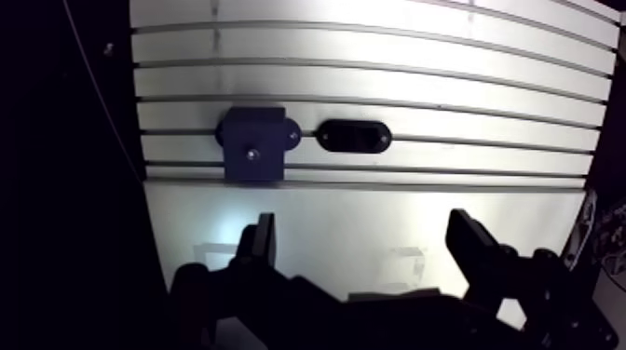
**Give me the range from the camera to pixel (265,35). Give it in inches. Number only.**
17.1

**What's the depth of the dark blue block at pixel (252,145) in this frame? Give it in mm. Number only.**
428

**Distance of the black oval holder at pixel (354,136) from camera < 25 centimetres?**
Nope.

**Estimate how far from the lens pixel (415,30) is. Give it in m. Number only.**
0.429

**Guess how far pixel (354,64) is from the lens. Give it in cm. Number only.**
45.8

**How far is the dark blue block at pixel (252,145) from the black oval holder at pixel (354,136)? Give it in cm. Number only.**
14.2

